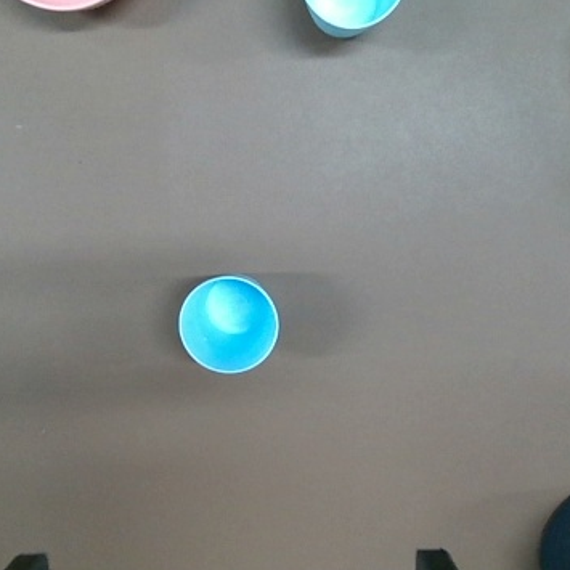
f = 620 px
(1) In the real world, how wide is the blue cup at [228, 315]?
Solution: ~3.3in
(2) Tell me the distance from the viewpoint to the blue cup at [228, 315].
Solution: ~21.8in
